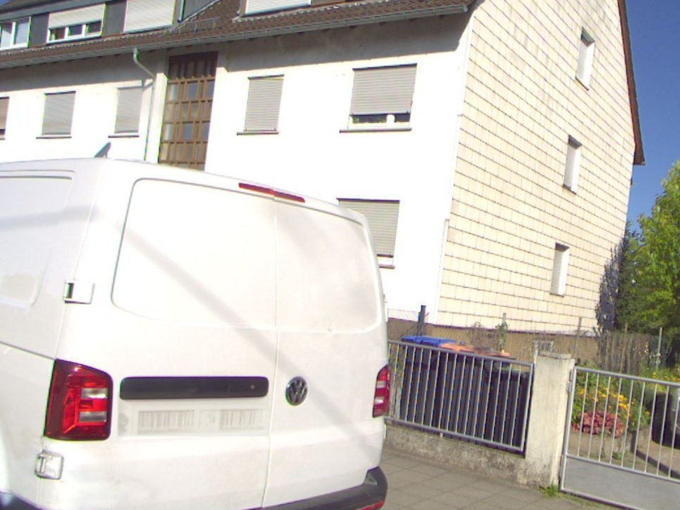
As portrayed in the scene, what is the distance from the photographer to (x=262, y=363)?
317cm

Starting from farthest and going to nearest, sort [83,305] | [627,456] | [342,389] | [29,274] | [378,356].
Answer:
[627,456]
[378,356]
[342,389]
[29,274]
[83,305]

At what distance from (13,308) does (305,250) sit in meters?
1.26

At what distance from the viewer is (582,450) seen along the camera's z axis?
7241 millimetres

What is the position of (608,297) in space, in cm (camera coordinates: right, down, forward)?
(854, 128, 2109)

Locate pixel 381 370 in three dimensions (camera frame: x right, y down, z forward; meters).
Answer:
(0.23, 0.60, 3.71)

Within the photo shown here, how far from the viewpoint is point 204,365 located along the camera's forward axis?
2979 millimetres

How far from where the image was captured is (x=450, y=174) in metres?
13.6

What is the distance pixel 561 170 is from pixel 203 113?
9.25 m

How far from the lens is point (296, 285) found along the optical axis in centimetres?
337

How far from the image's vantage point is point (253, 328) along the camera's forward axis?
316cm

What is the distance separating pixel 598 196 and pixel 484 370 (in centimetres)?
1516

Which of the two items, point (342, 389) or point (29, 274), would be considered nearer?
point (29, 274)

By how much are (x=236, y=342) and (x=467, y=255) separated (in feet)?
37.4

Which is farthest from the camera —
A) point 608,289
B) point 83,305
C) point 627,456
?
point 608,289

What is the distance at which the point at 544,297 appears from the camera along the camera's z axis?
1727 centimetres

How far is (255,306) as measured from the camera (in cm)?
320

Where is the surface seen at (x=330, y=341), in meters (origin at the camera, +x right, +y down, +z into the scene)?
(-0.04, 0.41, 3.44)

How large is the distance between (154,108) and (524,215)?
10.2 m

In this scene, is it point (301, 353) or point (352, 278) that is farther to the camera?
point (352, 278)

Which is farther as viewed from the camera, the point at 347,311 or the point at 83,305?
the point at 347,311

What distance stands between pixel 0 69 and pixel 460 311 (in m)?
17.4

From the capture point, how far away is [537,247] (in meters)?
16.7
